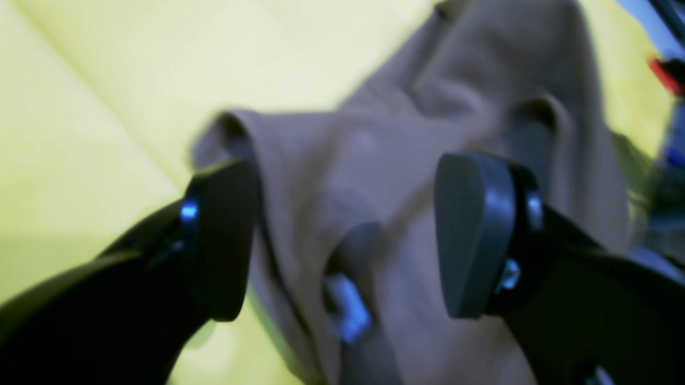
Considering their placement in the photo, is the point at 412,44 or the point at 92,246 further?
the point at 412,44

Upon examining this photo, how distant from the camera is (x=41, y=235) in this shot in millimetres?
133

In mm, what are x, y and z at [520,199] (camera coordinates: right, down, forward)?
(38, 1, 79)

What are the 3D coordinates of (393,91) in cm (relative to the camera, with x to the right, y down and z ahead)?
(3.3, -6.3, 24.3)

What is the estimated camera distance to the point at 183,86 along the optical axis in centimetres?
17.9

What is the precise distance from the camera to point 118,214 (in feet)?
0.478

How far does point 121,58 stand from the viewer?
0.171m

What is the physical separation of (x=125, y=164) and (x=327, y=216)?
83 mm

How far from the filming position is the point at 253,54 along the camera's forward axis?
0.204 meters

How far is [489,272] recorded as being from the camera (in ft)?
0.265

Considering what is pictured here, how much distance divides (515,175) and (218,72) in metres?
0.156

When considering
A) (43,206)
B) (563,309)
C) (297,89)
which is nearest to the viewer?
(563,309)

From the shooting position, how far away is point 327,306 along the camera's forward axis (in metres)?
0.154

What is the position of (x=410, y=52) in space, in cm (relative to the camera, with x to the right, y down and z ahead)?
(4.7, -9.6, 26.5)

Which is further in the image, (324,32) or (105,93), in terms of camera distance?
(324,32)

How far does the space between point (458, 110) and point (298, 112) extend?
0.322 feet

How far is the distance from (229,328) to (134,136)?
3.44 inches

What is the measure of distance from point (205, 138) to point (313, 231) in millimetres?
64

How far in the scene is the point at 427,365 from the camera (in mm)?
159

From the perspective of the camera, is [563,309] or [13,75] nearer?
[563,309]

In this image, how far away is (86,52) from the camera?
165mm

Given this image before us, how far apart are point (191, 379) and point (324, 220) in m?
0.079

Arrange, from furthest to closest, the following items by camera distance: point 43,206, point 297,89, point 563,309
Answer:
1. point 297,89
2. point 43,206
3. point 563,309
